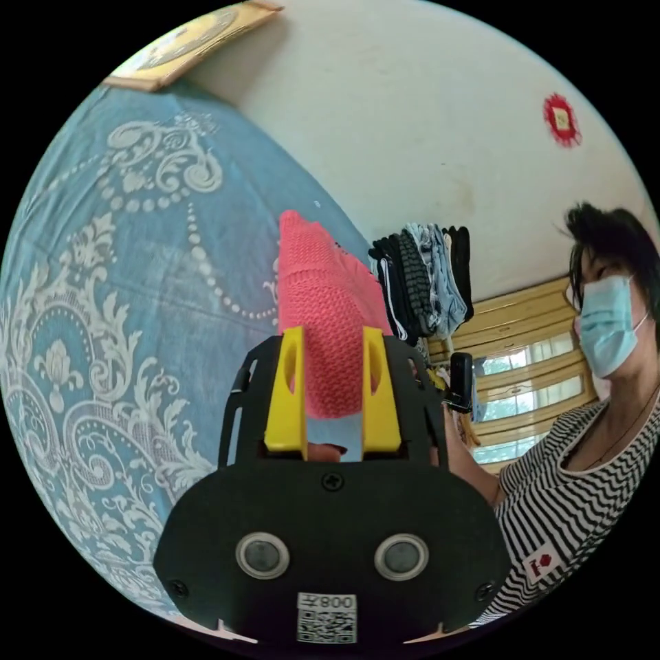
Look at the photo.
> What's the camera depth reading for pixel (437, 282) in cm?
62.1 centimeters
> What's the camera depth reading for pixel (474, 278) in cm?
121.4 centimeters
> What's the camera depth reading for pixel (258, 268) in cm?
30.2 centimeters
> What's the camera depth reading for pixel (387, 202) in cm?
67.6 centimeters
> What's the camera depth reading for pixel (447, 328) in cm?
67.3 centimeters
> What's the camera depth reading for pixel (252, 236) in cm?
29.9 centimeters
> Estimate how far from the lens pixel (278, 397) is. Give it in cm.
7.7 centimeters
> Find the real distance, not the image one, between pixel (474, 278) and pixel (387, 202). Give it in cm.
102.4 centimeters
